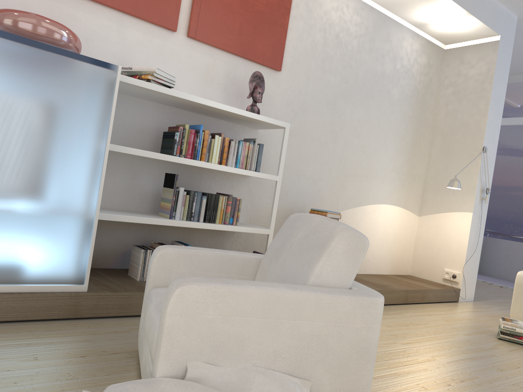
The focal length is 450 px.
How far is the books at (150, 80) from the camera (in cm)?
333.1
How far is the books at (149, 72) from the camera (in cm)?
334.3
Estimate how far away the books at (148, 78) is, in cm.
334.3
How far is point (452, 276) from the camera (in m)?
5.511
